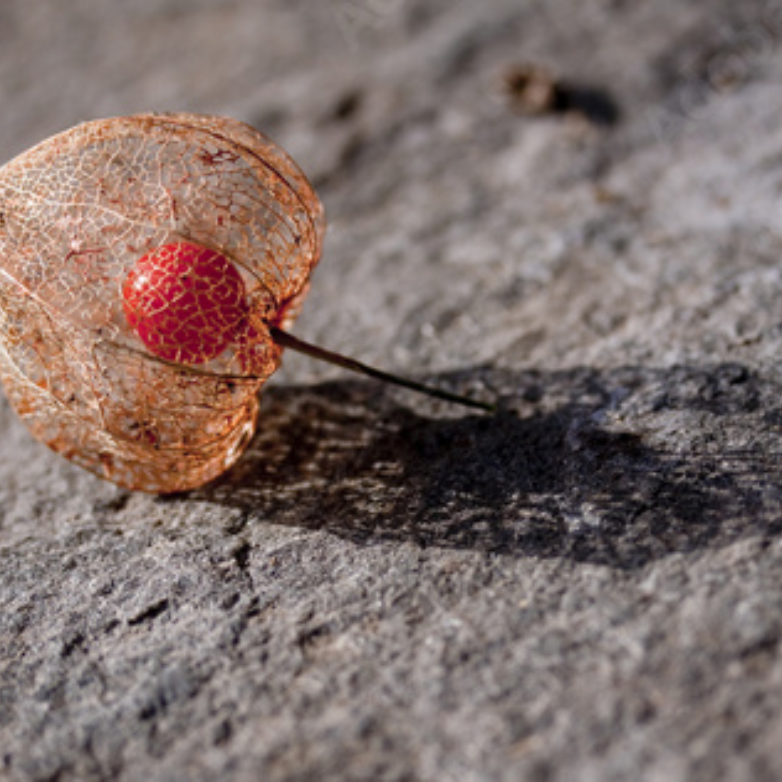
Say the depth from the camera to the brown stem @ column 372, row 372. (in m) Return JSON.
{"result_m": 0.172}
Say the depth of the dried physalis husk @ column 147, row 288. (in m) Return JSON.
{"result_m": 0.158}
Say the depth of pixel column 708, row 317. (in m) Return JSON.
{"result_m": 0.188}
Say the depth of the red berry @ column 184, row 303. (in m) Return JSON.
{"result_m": 0.158}
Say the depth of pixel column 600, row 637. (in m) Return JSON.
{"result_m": 0.145}
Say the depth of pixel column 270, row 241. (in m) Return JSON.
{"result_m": 0.165}
